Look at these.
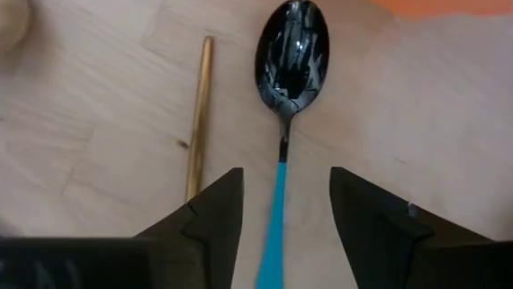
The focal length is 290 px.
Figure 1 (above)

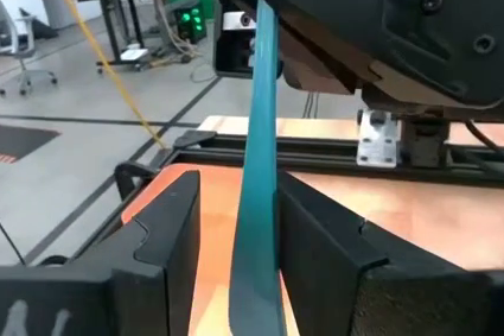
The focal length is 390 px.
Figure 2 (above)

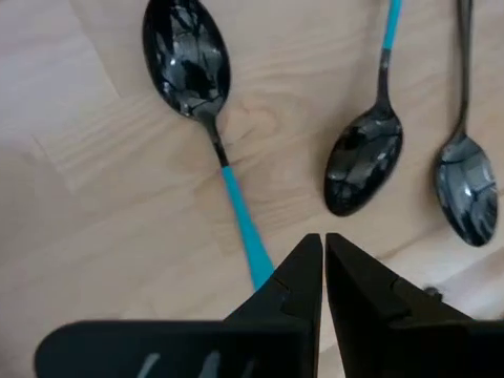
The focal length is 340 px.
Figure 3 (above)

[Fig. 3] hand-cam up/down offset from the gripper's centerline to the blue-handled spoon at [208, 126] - Up 3.0 cm
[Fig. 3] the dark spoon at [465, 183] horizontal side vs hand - Right
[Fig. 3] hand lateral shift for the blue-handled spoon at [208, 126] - Left 4.8 cm
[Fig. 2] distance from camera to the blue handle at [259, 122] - 9.5 cm
